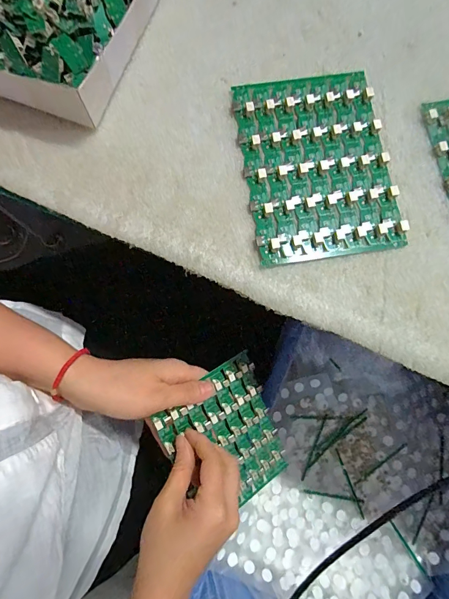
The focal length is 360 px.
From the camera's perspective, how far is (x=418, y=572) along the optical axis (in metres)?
0.586

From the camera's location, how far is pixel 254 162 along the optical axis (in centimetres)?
29.5

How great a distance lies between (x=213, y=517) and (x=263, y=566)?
13.75 inches

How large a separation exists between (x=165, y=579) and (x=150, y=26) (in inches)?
18.01

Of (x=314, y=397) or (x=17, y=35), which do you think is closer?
(x=17, y=35)

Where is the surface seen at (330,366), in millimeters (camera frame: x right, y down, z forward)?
(175, 111, 599)

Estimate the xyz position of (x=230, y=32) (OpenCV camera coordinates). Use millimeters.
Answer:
(5, -239, 322)

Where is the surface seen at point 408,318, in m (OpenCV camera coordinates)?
(0.140, 0.015, 0.275)

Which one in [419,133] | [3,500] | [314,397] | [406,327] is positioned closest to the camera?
[3,500]

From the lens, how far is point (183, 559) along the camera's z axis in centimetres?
27.9

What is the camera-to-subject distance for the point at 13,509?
211 millimetres

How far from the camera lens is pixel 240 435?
0.386 m

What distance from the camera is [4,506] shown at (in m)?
0.209

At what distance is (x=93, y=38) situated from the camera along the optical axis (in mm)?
296

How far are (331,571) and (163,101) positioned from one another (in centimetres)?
67.8

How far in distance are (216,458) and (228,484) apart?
2.3 centimetres

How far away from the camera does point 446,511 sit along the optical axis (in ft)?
1.960

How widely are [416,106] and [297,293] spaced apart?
0.643 feet

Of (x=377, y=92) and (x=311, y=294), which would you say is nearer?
(x=311, y=294)

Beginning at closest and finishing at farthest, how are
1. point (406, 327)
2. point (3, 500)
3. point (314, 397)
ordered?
point (3, 500) → point (406, 327) → point (314, 397)

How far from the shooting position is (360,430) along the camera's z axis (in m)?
0.625

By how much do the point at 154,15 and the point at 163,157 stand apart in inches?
5.27
